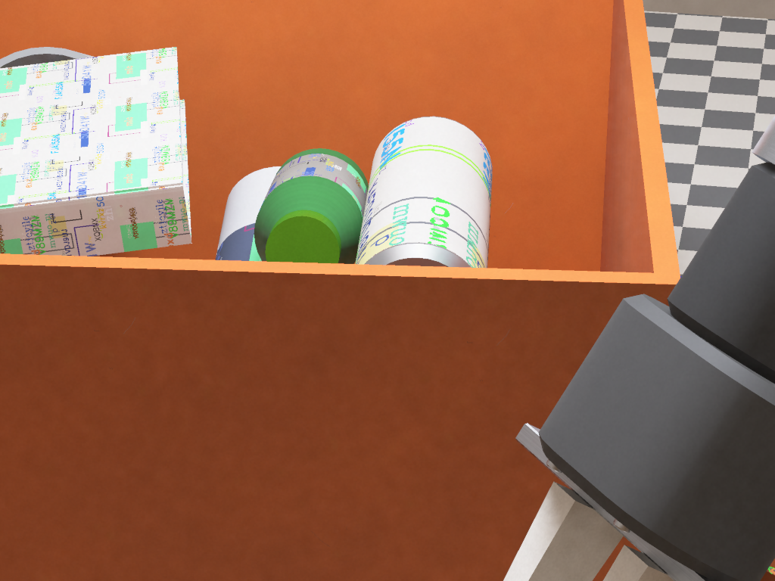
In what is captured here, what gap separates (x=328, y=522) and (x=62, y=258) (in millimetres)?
126

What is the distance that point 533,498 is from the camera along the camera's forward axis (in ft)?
2.41

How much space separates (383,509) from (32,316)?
13.3 centimetres

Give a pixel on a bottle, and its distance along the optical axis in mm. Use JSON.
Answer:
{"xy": [312, 210], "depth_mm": 905}

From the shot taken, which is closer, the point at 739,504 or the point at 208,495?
the point at 739,504

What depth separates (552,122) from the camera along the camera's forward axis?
1.09 meters

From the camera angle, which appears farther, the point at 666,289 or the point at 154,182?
the point at 154,182

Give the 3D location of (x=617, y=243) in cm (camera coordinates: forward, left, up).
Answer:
(95.6, -9.9, 2.0)

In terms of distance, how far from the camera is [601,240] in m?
1.12

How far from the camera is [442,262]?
0.85 m

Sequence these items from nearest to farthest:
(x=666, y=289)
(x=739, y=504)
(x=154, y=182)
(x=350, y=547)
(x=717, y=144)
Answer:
1. (x=739, y=504)
2. (x=666, y=289)
3. (x=350, y=547)
4. (x=154, y=182)
5. (x=717, y=144)

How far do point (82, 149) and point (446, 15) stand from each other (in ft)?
0.85

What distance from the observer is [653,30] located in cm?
161.8

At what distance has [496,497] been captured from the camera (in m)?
0.74

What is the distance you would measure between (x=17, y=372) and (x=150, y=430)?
47 millimetres

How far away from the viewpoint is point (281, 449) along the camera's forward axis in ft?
2.40

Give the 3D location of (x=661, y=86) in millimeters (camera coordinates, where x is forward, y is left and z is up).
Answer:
(1510, -187, 139)

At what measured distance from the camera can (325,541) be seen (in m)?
0.75
